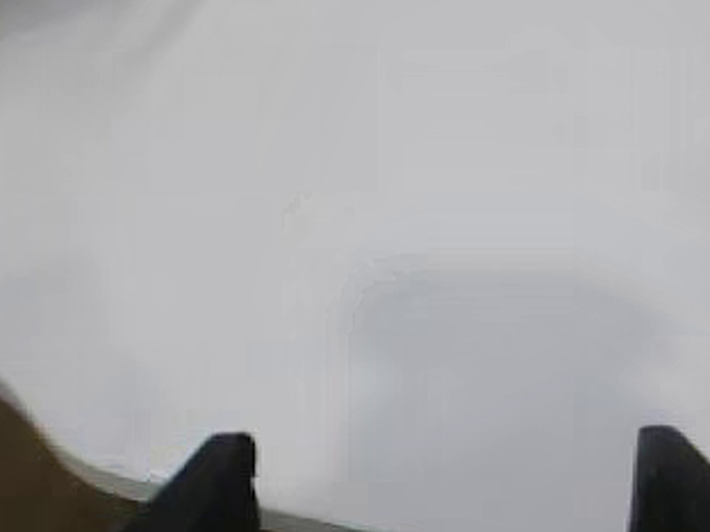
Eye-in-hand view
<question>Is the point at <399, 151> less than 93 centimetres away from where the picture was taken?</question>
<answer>Yes.</answer>
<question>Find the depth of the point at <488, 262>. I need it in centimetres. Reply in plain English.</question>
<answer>The point at <488, 262> sits 37 centimetres from the camera.</answer>
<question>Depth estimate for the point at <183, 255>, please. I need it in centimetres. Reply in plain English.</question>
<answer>The estimated depth of the point at <183, 255> from the camera is 37 centimetres.</answer>
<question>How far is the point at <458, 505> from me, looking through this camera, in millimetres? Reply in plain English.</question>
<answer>The camera is separated from the point at <458, 505> by 318 millimetres.</answer>
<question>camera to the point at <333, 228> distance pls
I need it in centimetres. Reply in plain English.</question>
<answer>The estimated depth of the point at <333, 228> from the camera is 38 centimetres.</answer>
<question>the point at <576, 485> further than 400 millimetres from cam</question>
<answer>No.</answer>
